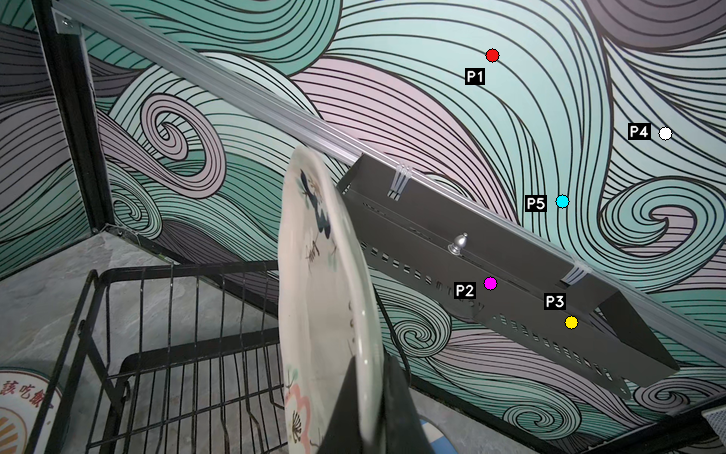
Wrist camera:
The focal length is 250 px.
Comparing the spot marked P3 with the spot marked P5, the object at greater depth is the spot marked P5.
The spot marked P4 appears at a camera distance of 0.295 meters.
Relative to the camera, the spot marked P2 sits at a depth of 0.253 meters.
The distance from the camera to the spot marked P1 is 0.298 meters.
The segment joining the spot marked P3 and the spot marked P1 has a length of 0.286 meters.
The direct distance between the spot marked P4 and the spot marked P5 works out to 0.119 meters.
